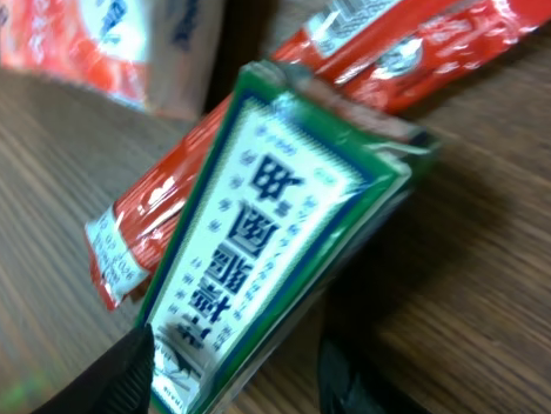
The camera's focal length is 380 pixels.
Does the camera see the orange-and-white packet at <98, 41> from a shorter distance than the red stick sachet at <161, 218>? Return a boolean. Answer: true
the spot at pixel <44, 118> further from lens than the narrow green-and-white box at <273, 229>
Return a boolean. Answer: true
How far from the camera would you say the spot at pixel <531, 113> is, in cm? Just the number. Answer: 7.7
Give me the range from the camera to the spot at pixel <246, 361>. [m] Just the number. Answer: 0.080
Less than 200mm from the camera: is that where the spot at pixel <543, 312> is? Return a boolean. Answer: true
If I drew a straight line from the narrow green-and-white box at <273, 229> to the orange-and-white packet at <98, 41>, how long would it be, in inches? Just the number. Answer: 2.6
